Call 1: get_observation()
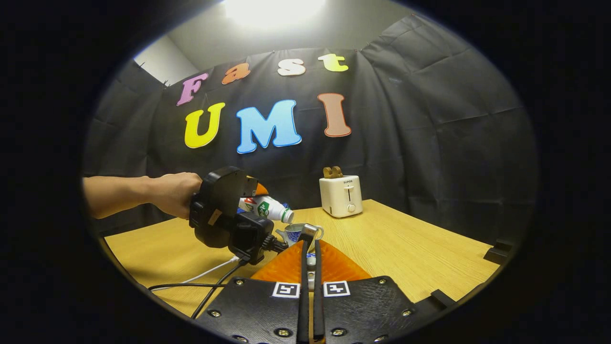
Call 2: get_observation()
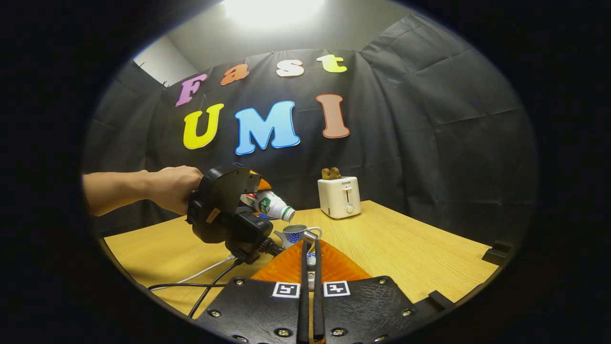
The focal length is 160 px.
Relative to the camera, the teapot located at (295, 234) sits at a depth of 30.1 centimetres.
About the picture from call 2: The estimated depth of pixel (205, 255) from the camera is 27.9 centimetres.
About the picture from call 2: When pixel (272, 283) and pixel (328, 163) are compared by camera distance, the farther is pixel (328, 163).
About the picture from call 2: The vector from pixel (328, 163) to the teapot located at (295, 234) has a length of 55.8 centimetres.
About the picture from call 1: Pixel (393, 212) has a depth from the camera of 45.9 centimetres.
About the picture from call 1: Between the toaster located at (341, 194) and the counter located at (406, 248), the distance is 32.6 centimetres.
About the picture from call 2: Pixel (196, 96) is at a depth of 75.6 centimetres.
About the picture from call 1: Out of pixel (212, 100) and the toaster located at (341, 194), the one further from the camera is pixel (212, 100).
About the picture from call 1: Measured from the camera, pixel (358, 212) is 52.6 centimetres away.
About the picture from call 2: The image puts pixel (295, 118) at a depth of 77.9 centimetres.
